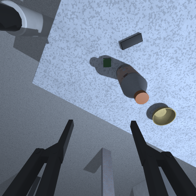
jaw alignment to the cube at 107,62 ... 17 millimeters to the right, 8 millimeters up
distance camera to the cube at 107,62 ... 376 millimeters
distance, fingertips to the bottle ... 172 millimeters
the block at 131,41 from gripper fingertips ... 328 millimeters
